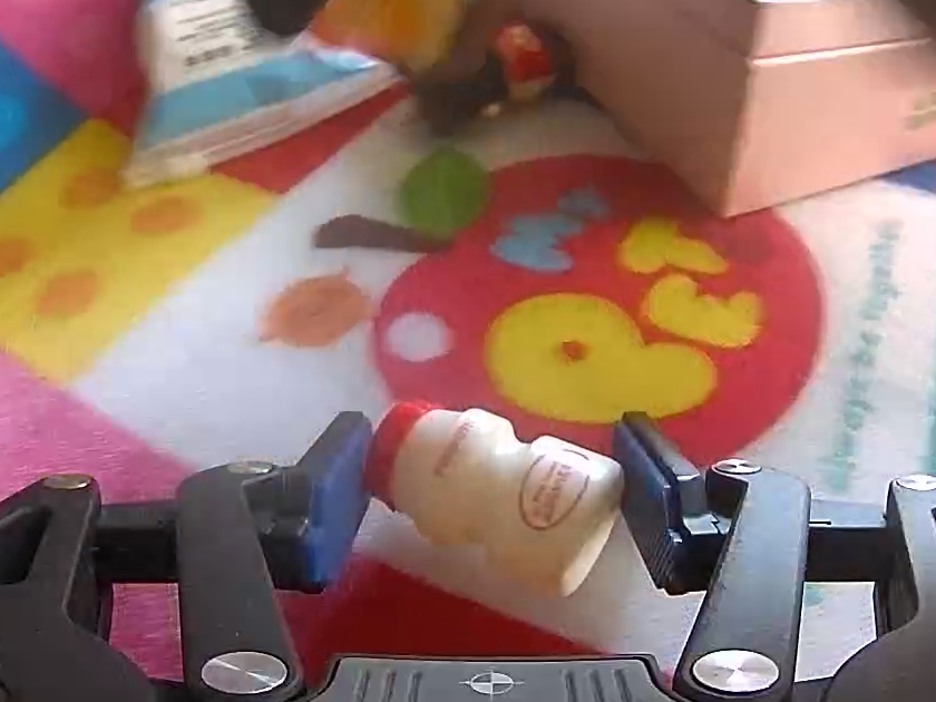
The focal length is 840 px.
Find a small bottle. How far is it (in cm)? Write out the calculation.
Location: (538, 506)
Edge pixels: (470, 543), (513, 429)
Span in pixels = √((513 − 470)² + (543 − 429)²) = 122 px
Real span ≈ 1.9 cm
Depth = focal length × real span ÷ span in pixels = 840 × 1.9 ÷ 122 = 13.1 cm
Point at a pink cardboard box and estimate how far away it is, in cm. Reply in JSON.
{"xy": [761, 98], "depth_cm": 21.8}
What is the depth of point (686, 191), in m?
0.25
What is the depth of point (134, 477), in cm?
16.9
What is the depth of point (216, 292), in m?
0.22
